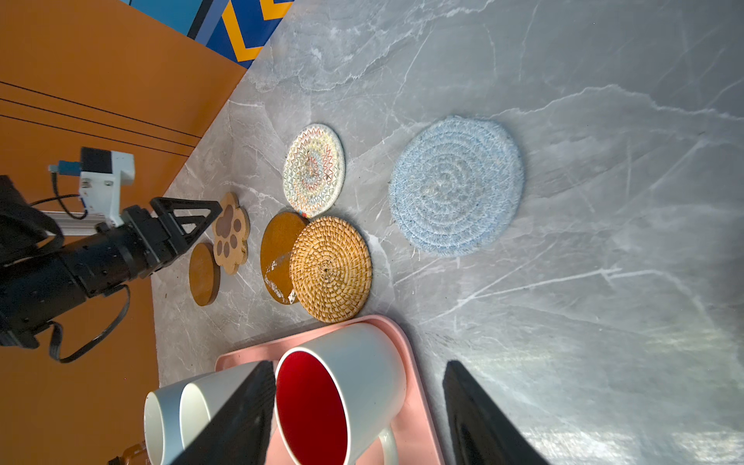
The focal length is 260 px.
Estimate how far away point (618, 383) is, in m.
0.152
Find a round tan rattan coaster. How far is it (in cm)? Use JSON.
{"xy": [329, 262], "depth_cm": 28.1}
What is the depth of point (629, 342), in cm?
15.0
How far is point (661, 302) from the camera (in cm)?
14.3
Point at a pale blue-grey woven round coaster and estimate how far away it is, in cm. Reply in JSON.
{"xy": [458, 171], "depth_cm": 20.8}
